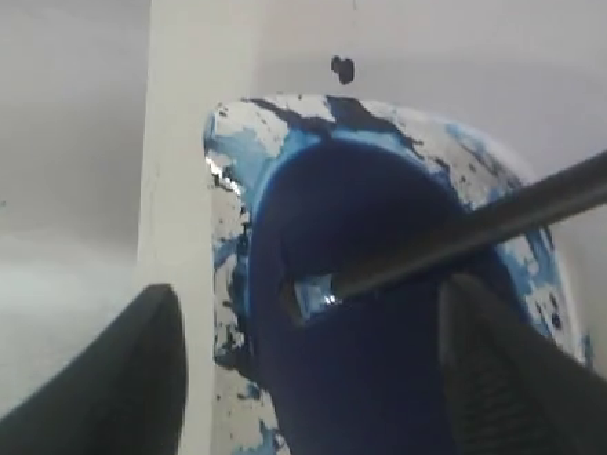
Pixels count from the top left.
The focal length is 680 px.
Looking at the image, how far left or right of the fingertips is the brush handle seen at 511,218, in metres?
0.058 to the right

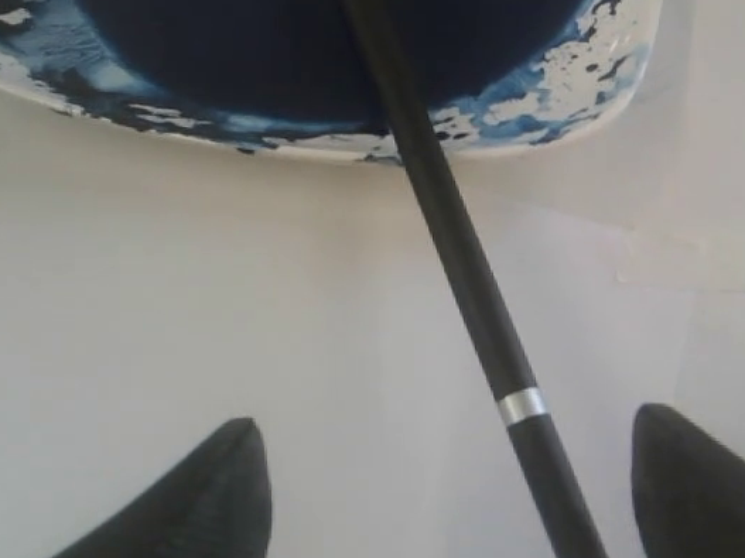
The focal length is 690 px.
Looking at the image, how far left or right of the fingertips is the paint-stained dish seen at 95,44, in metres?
0.112 to the left

